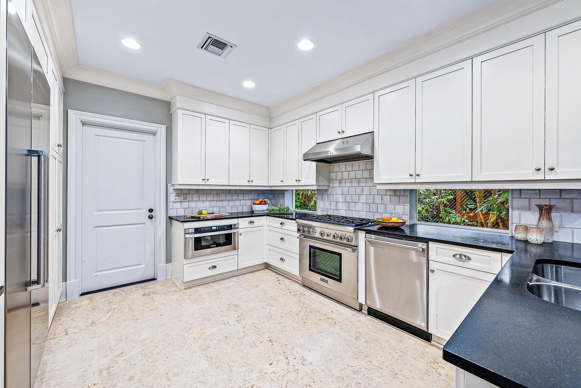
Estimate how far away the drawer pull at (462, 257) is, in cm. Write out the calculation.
Opposite edges: (452, 255), (471, 258)
Physical span ≈ 14.9 cm
Apparent span = √((471 − 452)² + (258 − 255)²) = 19 px
Focal length ≈ 230 px
Distance = focal length × physical span ÷ apparent span = 230 × 14.9 ÷ 19 = 180.4 cm
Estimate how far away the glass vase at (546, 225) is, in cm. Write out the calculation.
Opposite edges: (545, 204), (544, 242)
Physical span ≈ 30.8 cm
Apparent span = √((545 − 544)² + (242 − 204)²) = 38 px
Distance = focal length × physical span ÷ apparent span = 230 × 30.8 ÷ 38 = 186.4 cm
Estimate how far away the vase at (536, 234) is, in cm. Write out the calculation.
Opposite edges: (526, 235), (543, 235)
Physical span ≈ 13.1 cm
Apparent span = 543 − 526 = 17 px
Distance = focal length × physical span ÷ apparent span = 230 × 13.1 ÷ 17 = 177.2 cm
